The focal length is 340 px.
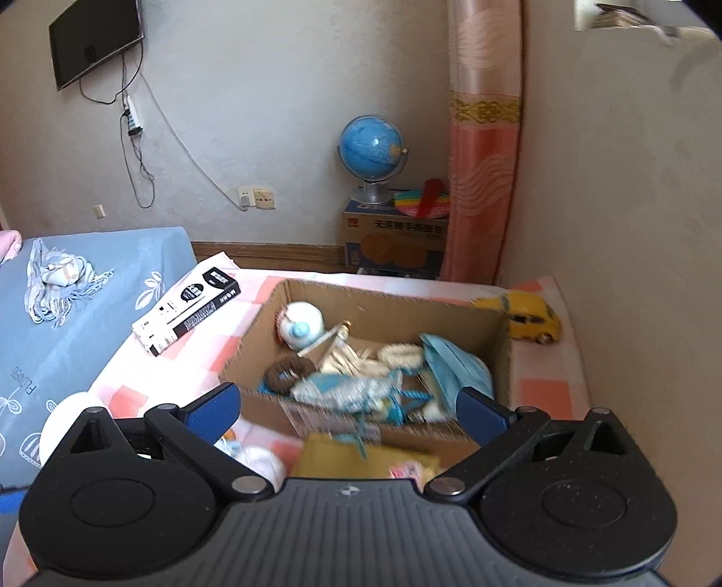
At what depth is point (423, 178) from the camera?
3.638 feet

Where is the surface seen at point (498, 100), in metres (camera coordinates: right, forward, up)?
(0.304, 0.553, 0.435)

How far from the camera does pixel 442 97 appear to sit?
35.48 inches

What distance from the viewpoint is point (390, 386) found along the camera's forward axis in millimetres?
255

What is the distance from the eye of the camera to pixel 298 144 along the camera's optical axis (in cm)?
111.8

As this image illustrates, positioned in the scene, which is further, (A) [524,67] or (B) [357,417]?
(A) [524,67]

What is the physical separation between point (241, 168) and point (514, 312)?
4.039ft

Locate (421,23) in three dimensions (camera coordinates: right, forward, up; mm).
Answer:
(214, 741, 882)

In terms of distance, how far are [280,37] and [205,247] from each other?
1042 mm

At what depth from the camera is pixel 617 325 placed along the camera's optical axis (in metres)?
0.248

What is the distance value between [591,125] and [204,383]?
54.6cm

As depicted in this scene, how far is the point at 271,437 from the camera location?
28.6 centimetres

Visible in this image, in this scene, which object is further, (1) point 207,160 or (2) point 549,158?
(1) point 207,160

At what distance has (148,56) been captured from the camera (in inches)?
35.22

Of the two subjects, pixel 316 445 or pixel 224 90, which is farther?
pixel 224 90

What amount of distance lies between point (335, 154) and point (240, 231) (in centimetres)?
58.8

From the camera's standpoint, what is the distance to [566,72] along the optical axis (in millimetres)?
319
